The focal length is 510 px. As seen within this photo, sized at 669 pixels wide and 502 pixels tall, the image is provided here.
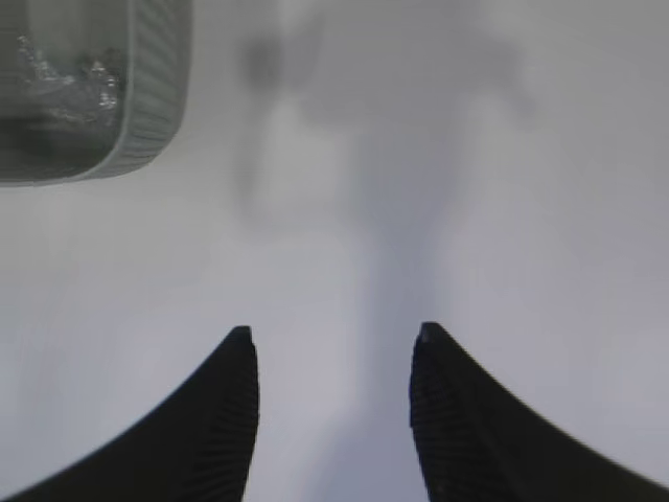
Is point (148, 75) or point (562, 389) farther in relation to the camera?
point (562, 389)

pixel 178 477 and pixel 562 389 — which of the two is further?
pixel 562 389

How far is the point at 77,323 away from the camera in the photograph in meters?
0.351

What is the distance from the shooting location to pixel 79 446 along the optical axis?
355 mm

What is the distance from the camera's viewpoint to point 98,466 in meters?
0.067

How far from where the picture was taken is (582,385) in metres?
0.336

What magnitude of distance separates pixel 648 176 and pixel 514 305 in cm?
11.6

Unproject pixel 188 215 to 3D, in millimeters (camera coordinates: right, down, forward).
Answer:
(-99, -11, 342)

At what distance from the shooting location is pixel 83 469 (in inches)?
2.63

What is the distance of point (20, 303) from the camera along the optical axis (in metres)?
0.352

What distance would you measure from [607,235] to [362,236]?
156 millimetres

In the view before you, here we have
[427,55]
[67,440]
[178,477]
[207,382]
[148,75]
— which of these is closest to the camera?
[178,477]

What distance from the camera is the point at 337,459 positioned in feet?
1.138

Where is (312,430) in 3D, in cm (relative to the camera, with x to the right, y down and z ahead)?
(-1.7, 13.3, 34.6)

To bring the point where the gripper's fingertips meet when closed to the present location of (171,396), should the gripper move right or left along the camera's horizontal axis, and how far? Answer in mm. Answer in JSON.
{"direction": "left", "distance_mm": 27}

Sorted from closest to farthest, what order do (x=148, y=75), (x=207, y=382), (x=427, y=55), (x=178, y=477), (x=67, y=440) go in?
(x=178, y=477) → (x=207, y=382) → (x=148, y=75) → (x=427, y=55) → (x=67, y=440)

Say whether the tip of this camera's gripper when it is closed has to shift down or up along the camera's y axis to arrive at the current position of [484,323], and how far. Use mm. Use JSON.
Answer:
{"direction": "down", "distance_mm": 34}

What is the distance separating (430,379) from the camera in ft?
0.331

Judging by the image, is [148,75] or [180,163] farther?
[180,163]

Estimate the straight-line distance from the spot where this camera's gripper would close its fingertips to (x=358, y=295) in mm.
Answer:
219

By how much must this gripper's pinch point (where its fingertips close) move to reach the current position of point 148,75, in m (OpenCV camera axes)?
(-0.090, -0.102, 0.131)

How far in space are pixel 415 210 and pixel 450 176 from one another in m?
0.031

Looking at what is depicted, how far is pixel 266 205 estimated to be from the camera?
33.9cm

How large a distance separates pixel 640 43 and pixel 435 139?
13.6 cm

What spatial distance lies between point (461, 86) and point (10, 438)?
38.7cm

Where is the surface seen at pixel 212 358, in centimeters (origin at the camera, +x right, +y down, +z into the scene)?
(-2.4, 2.5, 10.1)

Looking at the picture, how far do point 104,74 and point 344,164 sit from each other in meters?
0.157
